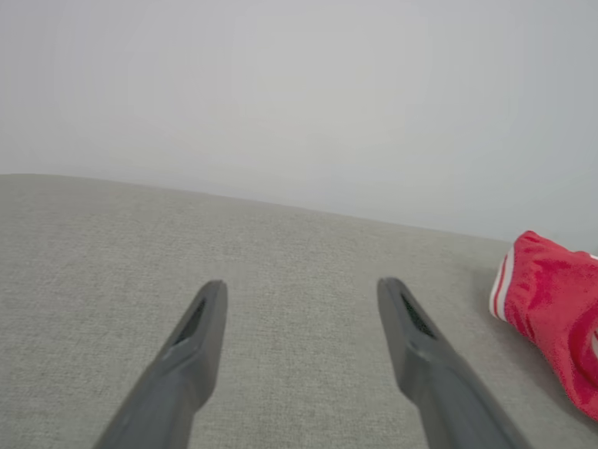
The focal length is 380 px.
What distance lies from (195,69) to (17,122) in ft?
0.86

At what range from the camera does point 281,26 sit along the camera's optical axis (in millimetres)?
500

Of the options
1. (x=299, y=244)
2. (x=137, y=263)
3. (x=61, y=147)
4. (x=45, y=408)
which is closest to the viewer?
(x=45, y=408)

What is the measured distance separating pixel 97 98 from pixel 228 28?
20.3cm

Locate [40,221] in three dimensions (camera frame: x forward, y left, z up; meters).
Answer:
(0.347, 0.238, 0.003)

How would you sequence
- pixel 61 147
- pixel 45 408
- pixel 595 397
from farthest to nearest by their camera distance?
pixel 61 147 > pixel 595 397 > pixel 45 408

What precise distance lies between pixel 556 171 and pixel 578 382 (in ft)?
1.69

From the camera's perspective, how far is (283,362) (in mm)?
243

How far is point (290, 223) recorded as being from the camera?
0.41m

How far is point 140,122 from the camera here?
1.778 feet

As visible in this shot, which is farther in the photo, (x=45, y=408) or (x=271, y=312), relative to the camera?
(x=271, y=312)

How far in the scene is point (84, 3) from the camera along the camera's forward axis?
0.47 meters

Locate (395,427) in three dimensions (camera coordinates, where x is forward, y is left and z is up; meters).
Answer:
(0.219, -0.057, -0.120)

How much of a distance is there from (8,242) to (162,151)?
284mm

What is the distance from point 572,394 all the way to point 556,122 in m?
0.51

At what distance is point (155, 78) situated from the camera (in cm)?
51.5

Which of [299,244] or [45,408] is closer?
[45,408]

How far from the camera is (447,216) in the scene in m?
0.67

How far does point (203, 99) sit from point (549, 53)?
1.676 ft

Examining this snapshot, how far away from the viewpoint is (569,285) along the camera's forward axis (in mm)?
273

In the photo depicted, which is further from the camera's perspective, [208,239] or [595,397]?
[208,239]

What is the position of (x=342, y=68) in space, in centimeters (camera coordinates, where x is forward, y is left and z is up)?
(53.2, -6.0, 21.8)

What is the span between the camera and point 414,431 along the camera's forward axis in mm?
219
